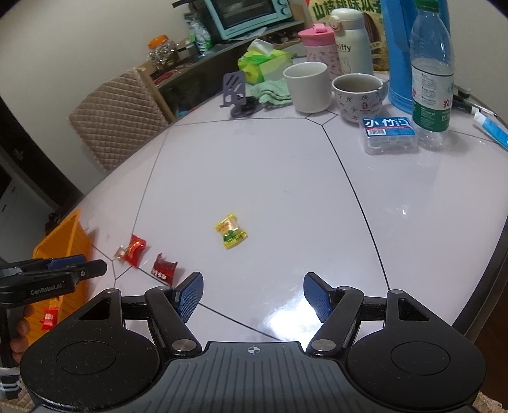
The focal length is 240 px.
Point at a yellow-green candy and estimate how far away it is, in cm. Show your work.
Pixel: (231, 234)
Opposite edges: (222, 219), (238, 244)
Apparent size = √((238 - 222)² + (244 - 219)²) = 30 px
Physical size ≈ 4.0 cm
Distance = focal length · physical size / apparent size = 240 · 4.0 / 30 = 32.0 cm
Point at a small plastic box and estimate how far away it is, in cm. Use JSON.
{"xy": [389, 135], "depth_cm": 28.3}
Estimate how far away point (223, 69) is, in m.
1.272
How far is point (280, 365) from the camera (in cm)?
5.0
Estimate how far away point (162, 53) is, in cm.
91.4
